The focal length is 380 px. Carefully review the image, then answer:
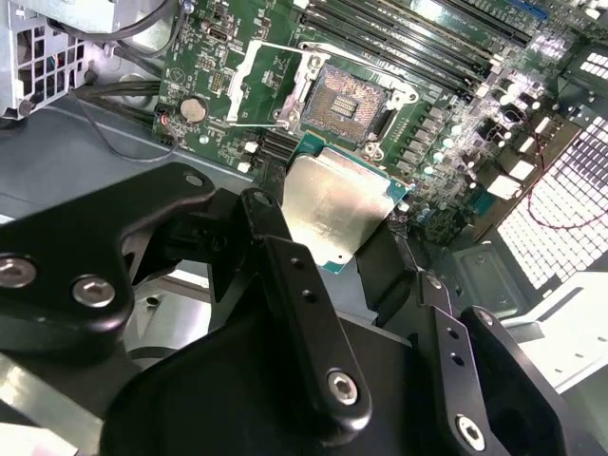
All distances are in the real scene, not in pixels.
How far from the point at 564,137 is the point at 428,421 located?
0.301 m

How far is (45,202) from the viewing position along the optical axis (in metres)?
0.221

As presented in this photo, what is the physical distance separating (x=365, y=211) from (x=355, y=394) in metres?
0.092

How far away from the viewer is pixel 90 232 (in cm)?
7.2

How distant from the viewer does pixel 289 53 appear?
0.285 metres

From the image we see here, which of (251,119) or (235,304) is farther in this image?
(251,119)

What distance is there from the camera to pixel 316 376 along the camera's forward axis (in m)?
0.062

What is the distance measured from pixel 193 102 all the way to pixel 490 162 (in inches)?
10.12

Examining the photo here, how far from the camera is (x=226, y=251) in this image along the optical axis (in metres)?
0.109

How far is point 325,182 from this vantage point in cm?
14.2

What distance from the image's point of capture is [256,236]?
3.77 inches

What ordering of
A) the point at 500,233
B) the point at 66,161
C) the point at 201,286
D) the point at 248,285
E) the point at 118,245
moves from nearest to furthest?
the point at 118,245 → the point at 248,285 → the point at 201,286 → the point at 66,161 → the point at 500,233

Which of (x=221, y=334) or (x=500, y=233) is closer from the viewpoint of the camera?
(x=221, y=334)

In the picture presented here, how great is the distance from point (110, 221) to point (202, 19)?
0.795 ft

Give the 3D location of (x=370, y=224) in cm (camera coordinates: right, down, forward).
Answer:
(2.7, -0.1, 14.9)

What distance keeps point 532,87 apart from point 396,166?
0.393ft

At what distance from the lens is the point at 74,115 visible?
309 millimetres

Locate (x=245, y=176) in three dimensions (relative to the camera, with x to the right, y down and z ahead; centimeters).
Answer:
(-5.2, -4.5, 34.3)

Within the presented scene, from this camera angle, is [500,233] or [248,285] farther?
[500,233]

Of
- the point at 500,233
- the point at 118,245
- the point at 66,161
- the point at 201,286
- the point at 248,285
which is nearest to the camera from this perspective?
the point at 118,245

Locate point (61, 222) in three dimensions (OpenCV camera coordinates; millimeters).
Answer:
(-46, -1, 72)

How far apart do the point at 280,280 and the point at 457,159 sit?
0.296 m

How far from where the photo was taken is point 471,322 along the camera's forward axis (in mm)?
111
